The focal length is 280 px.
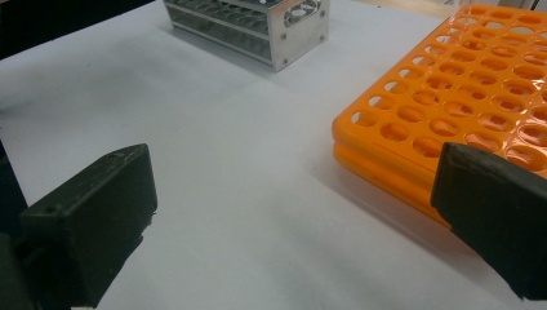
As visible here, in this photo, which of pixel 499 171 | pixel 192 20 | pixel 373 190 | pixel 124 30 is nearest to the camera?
pixel 499 171

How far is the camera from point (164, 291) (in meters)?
0.178

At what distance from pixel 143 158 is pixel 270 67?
288mm

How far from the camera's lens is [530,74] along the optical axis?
210 millimetres

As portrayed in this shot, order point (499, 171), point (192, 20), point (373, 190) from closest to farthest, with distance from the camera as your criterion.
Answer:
point (499, 171)
point (373, 190)
point (192, 20)

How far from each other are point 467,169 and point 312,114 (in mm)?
212

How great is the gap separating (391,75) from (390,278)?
151 mm

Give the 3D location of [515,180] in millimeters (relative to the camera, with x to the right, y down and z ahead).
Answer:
(54, 6, 62)

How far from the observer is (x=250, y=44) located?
0.348 meters

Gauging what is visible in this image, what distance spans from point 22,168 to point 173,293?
21.8 centimetres

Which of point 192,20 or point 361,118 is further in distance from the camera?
point 192,20

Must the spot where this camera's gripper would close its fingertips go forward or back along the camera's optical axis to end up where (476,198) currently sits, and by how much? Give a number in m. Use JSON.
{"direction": "back", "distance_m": 0.042}

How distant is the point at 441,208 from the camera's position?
0.270 ft

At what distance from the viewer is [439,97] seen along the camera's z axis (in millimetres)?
200

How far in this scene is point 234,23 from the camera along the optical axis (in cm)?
33.9

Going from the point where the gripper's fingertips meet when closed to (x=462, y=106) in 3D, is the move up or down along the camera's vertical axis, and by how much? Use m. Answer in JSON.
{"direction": "up", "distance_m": 0.040}

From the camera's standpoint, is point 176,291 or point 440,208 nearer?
point 440,208

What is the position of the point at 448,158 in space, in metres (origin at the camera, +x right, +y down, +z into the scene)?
(0.048, 0.001, 0.077)

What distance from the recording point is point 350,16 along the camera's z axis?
0.415 metres

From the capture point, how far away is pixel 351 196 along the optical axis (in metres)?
0.210

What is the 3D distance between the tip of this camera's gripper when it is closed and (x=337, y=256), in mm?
97

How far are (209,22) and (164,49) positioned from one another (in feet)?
0.269

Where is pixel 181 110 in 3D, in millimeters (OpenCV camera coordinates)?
(-101, -49, 307)

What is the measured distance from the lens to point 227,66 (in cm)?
35.8

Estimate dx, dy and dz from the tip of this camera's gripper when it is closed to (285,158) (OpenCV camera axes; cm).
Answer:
(0.2, -0.4, 13.1)

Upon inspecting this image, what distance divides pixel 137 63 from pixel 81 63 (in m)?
0.094
